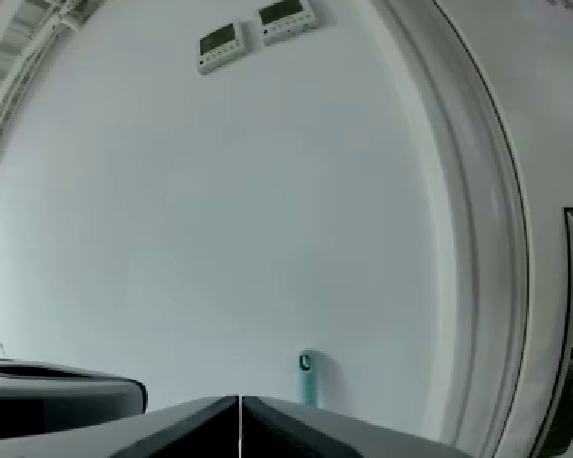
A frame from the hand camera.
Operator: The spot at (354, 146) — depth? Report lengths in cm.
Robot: 28.2 cm
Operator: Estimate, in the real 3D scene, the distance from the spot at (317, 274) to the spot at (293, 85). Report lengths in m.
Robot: 0.260 m
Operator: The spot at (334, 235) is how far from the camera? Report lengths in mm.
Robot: 278 mm
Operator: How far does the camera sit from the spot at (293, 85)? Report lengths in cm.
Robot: 31.2 cm
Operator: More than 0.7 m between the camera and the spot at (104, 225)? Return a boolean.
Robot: false
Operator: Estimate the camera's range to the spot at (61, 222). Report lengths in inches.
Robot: 18.7 in
